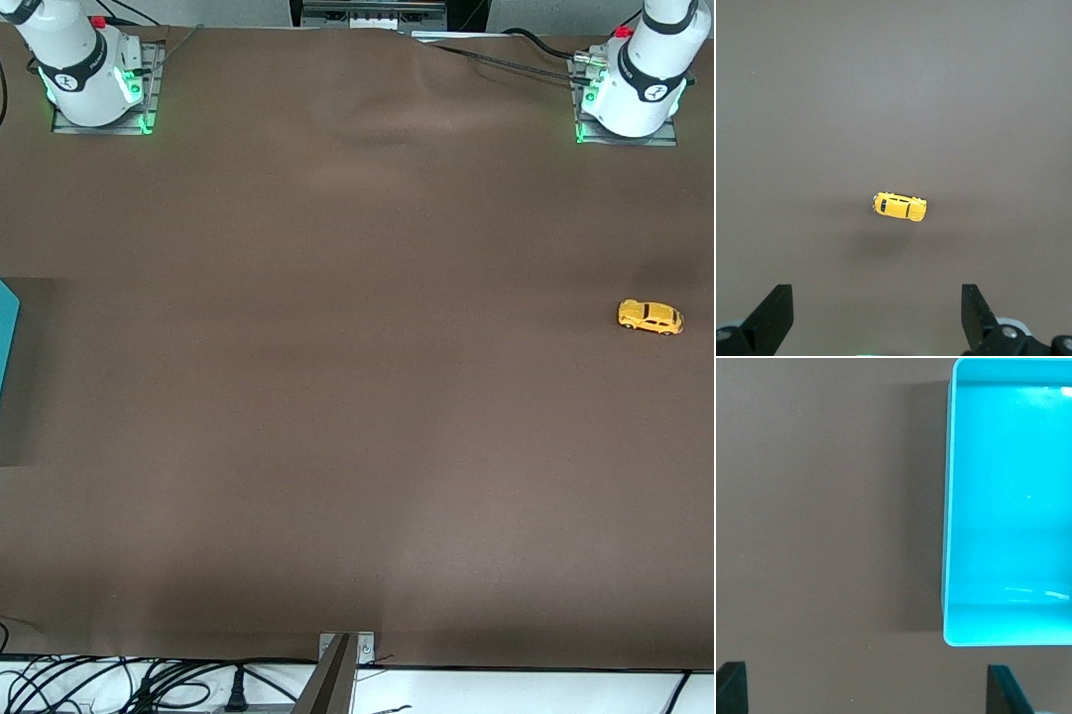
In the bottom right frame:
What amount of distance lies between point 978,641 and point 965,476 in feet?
0.68

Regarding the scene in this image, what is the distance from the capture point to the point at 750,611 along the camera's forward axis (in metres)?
0.57

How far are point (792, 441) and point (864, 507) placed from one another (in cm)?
12.5

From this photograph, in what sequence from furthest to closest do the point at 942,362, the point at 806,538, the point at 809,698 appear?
the point at 809,698 → the point at 806,538 → the point at 942,362

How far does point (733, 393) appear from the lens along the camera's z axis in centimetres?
50.5

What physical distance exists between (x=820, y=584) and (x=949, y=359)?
337mm

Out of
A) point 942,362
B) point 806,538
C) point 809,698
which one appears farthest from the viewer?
point 809,698

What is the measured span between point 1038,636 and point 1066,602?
0.378ft

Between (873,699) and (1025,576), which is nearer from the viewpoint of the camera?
(1025,576)

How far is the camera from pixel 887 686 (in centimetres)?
60.4

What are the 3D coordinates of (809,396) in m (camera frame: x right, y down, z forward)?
(-0.105, -0.174, 0.507)

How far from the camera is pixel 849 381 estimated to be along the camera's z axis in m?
0.50

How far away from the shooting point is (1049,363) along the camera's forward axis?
16.63 inches

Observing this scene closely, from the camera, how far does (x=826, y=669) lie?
0.60 m

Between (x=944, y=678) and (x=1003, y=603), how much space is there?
14.2 centimetres

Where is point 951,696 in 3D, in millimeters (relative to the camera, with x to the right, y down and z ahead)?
(85, 237, 609)

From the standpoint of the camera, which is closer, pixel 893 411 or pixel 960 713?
pixel 893 411

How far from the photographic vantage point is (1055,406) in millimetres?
513

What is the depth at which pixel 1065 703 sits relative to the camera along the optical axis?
61.3cm

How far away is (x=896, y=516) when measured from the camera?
544mm

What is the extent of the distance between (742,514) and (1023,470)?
373 millimetres

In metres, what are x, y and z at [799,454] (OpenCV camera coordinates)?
(-0.121, -0.104, 0.523)
